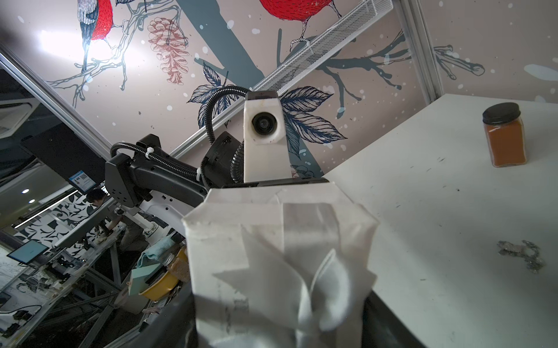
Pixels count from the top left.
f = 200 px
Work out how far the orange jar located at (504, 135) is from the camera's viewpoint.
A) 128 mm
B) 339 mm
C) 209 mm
B
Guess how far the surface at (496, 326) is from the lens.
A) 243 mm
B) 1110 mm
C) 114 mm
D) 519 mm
A
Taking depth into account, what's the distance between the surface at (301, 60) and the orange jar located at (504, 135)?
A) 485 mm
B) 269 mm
A
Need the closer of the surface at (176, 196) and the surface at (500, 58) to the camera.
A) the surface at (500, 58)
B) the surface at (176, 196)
B
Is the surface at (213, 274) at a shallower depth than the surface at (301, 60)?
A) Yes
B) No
A
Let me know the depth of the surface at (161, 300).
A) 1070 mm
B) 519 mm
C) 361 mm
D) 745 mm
D
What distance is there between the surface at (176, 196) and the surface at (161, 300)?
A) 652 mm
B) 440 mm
A
